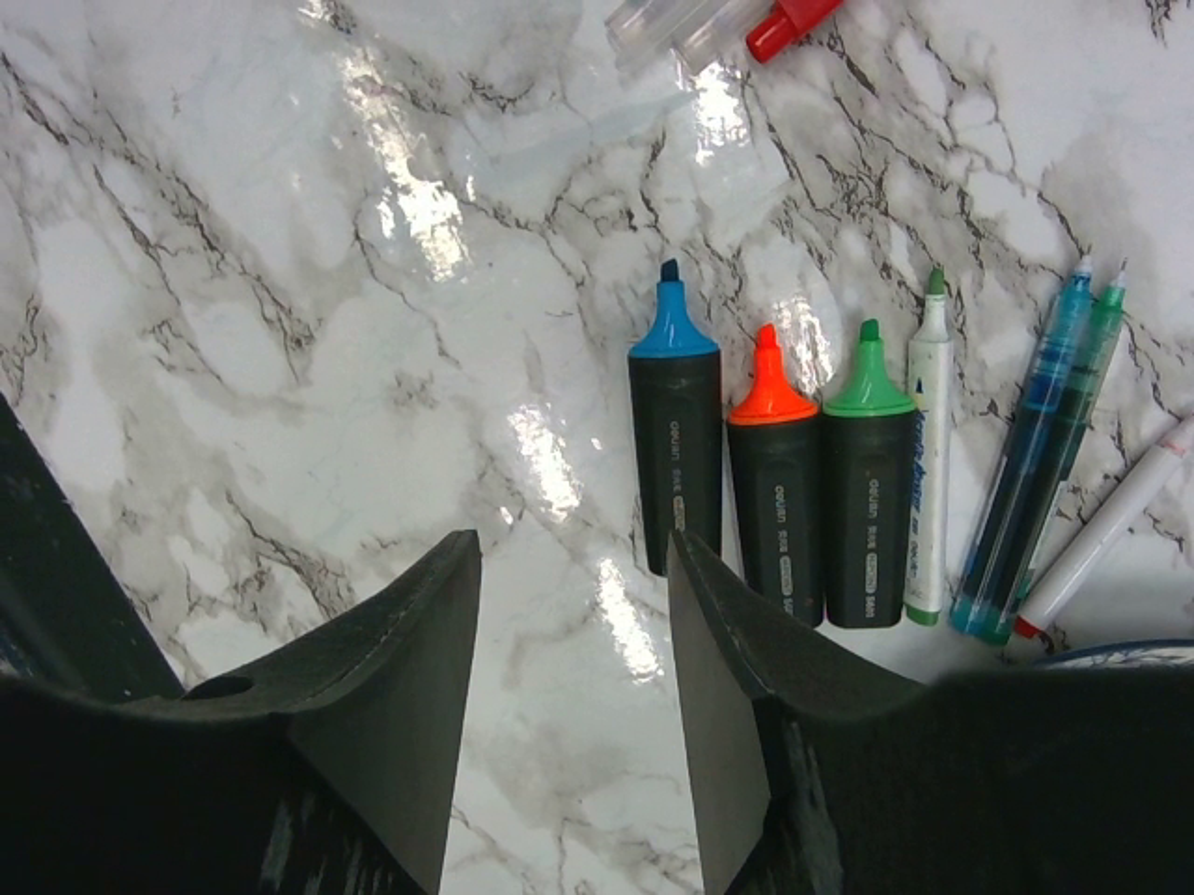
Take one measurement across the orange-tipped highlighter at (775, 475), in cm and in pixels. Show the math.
Real size ≈ 2.5 cm
Opposite edges: (733, 477), (817, 474)
Size in the image = √((817 - 733)² + (477 - 474)²) = 84 px
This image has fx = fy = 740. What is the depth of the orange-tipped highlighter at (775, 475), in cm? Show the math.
Distance = focal length · real size / size in the image = 740 · 2.5 / 84 = 22.0 cm
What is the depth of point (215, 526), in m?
0.26
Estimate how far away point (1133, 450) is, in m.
0.22
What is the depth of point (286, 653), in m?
0.09
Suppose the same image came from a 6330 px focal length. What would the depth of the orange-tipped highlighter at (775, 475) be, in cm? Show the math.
Distance = focal length · real size / size in the image = 6330 · 2.5 / 84 = 188.4 cm
